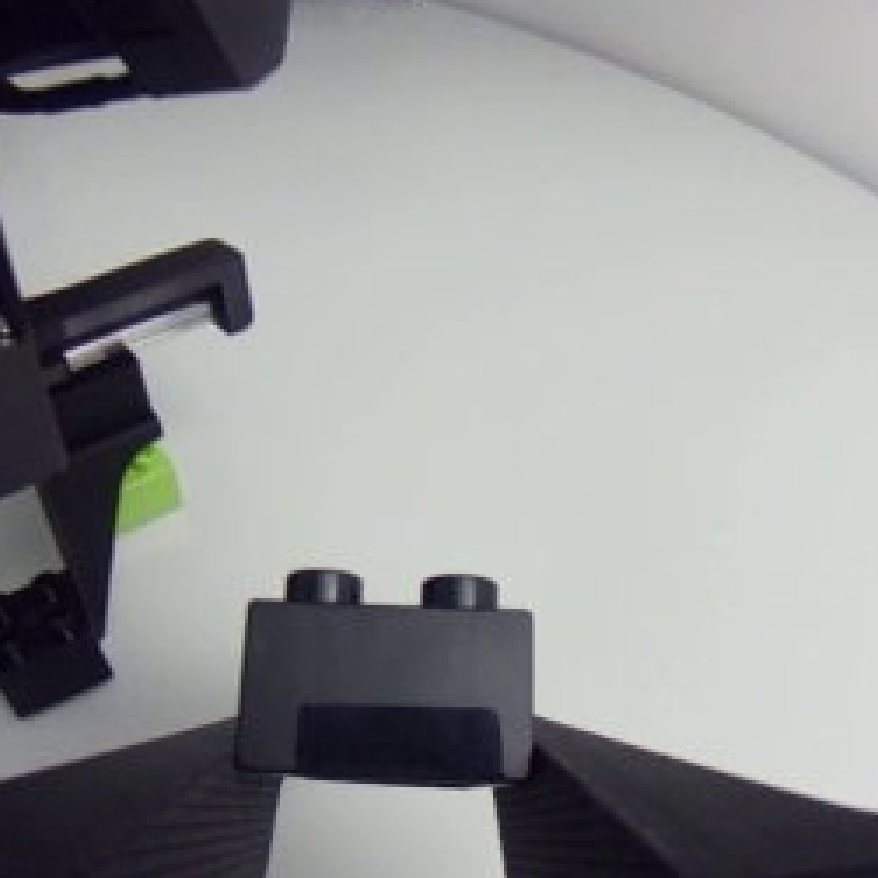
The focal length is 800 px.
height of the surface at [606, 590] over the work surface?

Approximately 0.0 centimeters

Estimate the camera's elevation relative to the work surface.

Approximately 20.0 centimeters

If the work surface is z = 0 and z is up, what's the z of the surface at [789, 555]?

Approximately 0.0 centimeters

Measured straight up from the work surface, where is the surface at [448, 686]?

Approximately 12.2 centimeters

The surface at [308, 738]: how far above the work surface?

Approximately 12.0 centimeters

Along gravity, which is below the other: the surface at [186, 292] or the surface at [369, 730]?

The surface at [186, 292]

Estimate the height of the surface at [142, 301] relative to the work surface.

Approximately 9.9 centimeters

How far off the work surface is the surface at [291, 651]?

Approximately 12.3 centimeters

